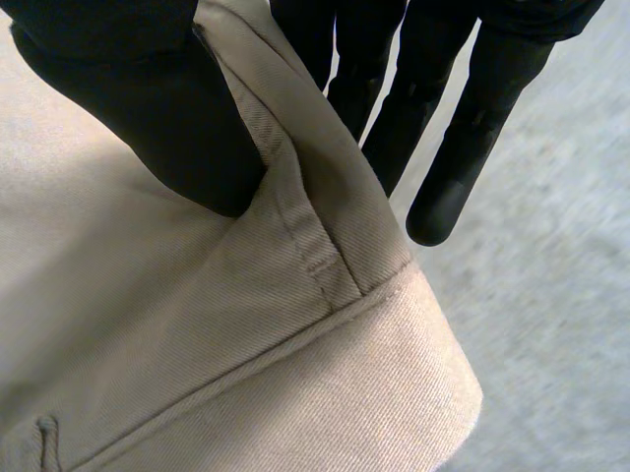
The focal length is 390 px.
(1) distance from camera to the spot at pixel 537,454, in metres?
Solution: 0.548m.
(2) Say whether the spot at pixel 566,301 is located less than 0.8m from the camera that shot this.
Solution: Yes.
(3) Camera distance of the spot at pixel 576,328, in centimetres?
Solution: 54.9cm.
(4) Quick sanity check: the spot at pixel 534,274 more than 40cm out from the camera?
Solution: Yes.
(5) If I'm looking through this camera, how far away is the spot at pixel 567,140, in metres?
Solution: 0.581m.
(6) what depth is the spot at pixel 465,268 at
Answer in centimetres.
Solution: 61.3cm.
